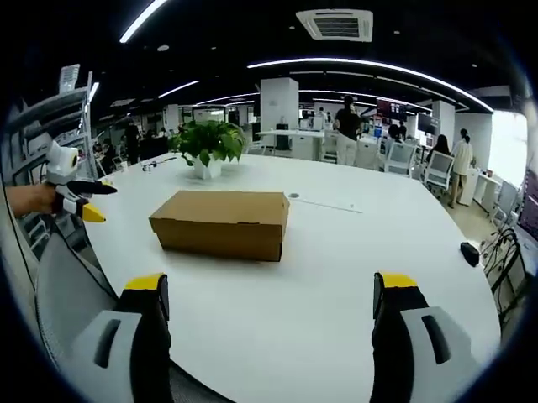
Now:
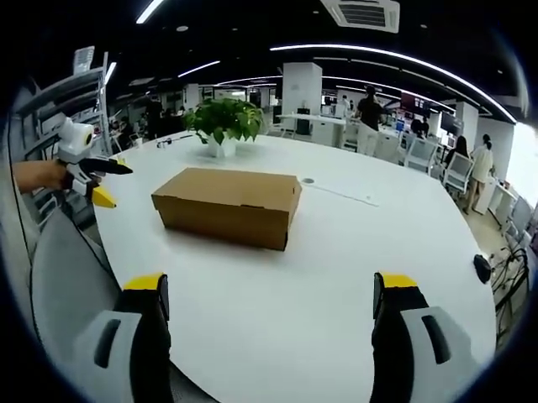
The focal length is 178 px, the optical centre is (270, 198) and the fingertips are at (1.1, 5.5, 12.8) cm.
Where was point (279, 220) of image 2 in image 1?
[274, 234]
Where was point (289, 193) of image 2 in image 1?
[279, 208]
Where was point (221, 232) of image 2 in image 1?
[219, 249]
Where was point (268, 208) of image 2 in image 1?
[263, 223]
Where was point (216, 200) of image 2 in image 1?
[213, 219]
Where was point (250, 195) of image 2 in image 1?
[244, 212]
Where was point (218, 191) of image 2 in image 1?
[213, 212]
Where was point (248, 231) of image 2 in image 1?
[244, 246]
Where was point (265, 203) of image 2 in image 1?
[259, 219]
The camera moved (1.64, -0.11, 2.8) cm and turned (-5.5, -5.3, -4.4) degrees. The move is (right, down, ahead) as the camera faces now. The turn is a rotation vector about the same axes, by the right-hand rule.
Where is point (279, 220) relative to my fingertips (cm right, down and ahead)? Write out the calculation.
Same point in image 1: (274, 234)
Lens distortion: small
Without the rotation = (274, 234) rotated by (5.5, 5.3, 4.4) degrees = (288, 217)
Parallax in x = 288 - 279 = 9 px, too small to triangulate
Depth by eye: about 28.9 cm
Right of the camera = (x - centre x) * depth / focal length = (279 - 270) * 28.9 / 178 = 1.5 cm
Down from the camera = (y - centre y) * depth / focal length = (220 - 198) * 28.9 / 178 = 3.6 cm
From the fingertips = (right, down, depth) - fingertips = (1.5, 3.6, 28.9) - (1.1, 5.5, 12.8) = (0.4, -1.9, 16.1) cm
Between the fingers? no
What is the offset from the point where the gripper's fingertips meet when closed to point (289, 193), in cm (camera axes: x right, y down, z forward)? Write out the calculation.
Same point in image 1: (279, 208)
Lens distortion: small
Without the rotation = (279, 208) rotated by (5.5, 5.3, 4.4) degrees = (295, 192)
Parallax in x = 295 - 289 = 6 px, too small to triangulate
Depth by eye: about 32.6 cm
Right of the camera = (x - centre x) * depth / focal length = (289 - 270) * 32.6 / 178 = 3.5 cm
Down from the camera = (y - centre y) * depth / focal length = (193 - 198) * 32.6 / 178 = -0.9 cm
From the fingertips = (right, down, depth) - fingertips = (3.5, -0.9, 32.6) - (1.1, 5.5, 12.8) = (2.4, -6.4, 19.8) cm
Between the fingers? no
